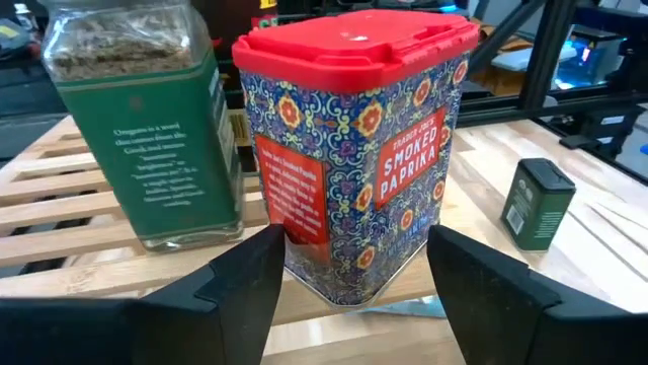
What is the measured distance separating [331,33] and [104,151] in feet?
0.269

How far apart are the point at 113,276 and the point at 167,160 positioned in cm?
5.6

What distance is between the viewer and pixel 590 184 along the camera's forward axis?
0.440m

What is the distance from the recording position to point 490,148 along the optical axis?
0.533 meters

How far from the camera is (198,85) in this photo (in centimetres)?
10.4

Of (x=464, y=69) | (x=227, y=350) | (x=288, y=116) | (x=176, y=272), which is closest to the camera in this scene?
(x=227, y=350)

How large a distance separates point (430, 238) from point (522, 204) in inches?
11.62

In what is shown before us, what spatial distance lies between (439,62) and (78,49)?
9.8cm

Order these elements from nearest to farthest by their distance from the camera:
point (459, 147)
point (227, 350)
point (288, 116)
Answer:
1. point (227, 350)
2. point (288, 116)
3. point (459, 147)

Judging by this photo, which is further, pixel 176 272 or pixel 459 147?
pixel 459 147

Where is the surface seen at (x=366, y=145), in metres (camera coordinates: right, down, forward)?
(0.009, -0.010, 0.078)

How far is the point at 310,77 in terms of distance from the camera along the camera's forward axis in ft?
0.234

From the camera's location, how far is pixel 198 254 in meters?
0.137

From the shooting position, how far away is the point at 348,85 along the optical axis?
6.8cm

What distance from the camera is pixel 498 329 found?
2.62 inches

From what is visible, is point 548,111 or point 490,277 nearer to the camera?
point 490,277

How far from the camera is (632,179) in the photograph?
1.456 feet

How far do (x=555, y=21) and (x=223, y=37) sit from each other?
58.1 centimetres

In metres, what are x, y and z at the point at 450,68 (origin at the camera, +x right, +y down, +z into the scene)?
(0.036, -0.034, 0.094)

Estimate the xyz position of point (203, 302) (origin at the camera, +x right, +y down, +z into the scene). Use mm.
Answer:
(-23, 21, 60)

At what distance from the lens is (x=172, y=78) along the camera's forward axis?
0.098 metres

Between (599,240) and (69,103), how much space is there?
46.6 centimetres

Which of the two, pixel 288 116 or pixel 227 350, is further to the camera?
pixel 288 116
